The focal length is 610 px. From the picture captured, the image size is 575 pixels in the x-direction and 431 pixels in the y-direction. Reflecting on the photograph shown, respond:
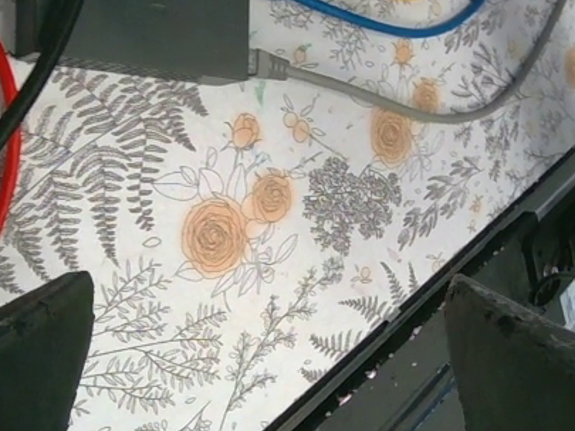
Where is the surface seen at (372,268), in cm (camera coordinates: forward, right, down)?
(39.1, 5.4, 3.4)

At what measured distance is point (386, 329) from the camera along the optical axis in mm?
405

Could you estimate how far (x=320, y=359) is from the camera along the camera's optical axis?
0.37 meters

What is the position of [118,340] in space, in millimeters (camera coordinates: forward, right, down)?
(281, -78, 58)

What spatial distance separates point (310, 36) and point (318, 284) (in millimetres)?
143

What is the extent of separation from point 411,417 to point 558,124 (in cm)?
29.1

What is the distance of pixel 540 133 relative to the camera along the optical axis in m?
0.52

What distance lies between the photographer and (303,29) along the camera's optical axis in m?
0.34

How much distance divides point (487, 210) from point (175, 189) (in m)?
0.27

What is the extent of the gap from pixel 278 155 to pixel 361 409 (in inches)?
6.86

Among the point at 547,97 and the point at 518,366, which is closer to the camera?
the point at 518,366

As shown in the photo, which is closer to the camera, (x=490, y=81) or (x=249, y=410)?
(x=249, y=410)

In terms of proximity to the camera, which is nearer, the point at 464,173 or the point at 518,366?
the point at 518,366

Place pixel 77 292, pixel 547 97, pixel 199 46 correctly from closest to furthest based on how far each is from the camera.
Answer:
pixel 77 292 → pixel 199 46 → pixel 547 97

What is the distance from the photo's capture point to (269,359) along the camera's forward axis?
1.117ft

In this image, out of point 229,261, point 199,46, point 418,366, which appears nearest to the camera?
point 199,46

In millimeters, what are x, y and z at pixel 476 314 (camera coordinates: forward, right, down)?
(126, 38, 20)

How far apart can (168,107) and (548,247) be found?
14.62 inches

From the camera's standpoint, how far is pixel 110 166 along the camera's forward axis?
10.75 inches

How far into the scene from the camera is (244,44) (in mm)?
285

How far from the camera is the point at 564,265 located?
21.21 inches

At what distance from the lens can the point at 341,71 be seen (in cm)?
36.4

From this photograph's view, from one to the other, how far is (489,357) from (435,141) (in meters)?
0.32
